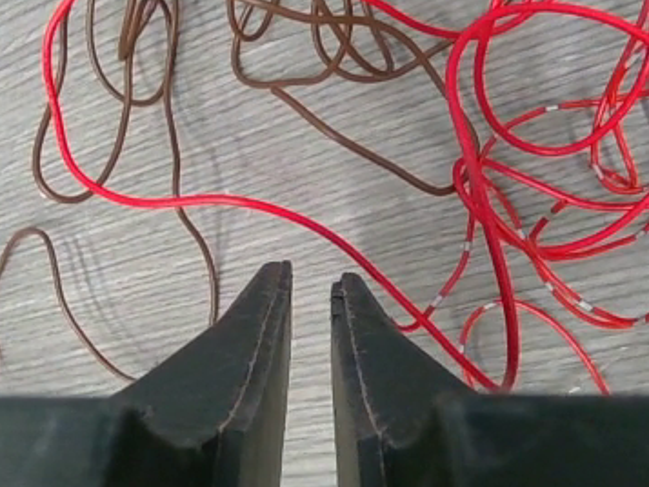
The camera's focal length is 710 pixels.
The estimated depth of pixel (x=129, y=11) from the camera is 195 mm.
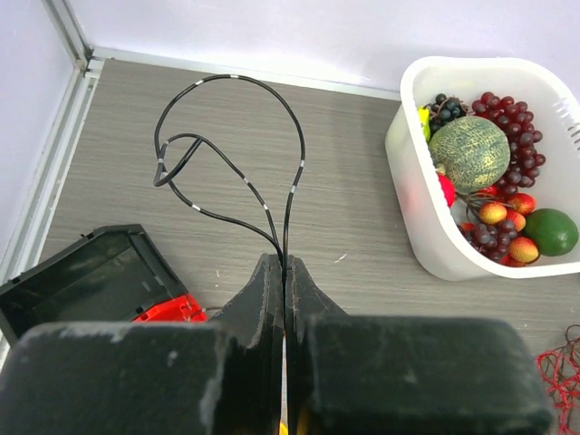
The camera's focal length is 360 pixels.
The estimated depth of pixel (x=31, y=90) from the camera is 509 mm.
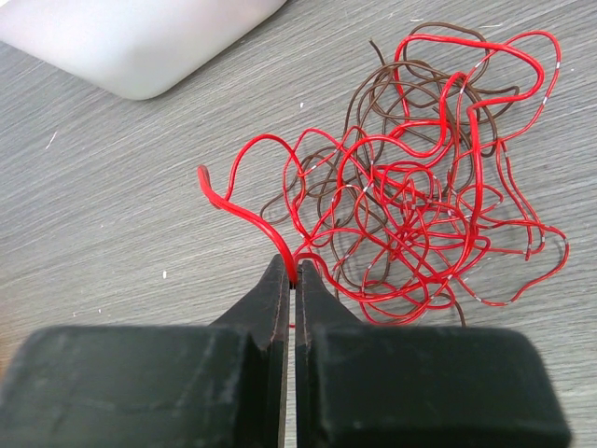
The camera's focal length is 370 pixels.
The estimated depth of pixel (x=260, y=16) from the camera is 283 mm.
